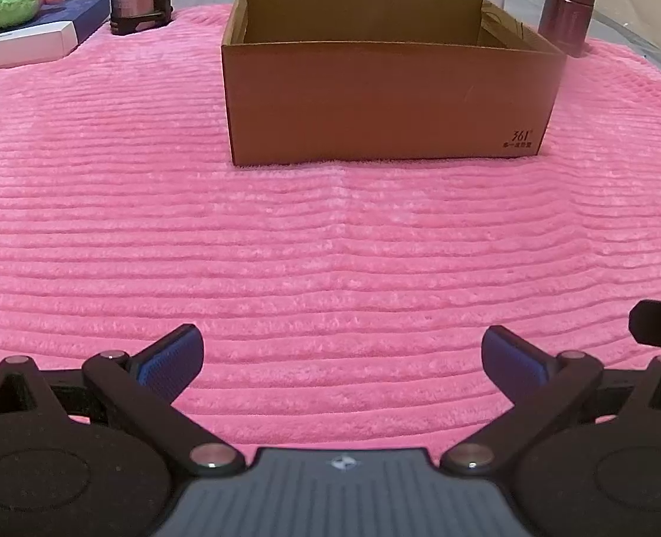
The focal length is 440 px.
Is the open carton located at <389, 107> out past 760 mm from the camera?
no
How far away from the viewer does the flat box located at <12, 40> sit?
Measured from the camera, the flat box located at <12, 40> is 566 mm away.
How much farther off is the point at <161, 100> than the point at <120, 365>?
From the viewpoint, the point at <161, 100> is farther than the point at <120, 365> by approximately 406 mm.
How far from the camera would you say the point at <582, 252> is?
The distance between the lens and the point at <582, 252> is 350 mm.
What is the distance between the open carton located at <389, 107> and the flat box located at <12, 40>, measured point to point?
The open carton located at <389, 107> and the flat box located at <12, 40> sit about 713 mm from each other.
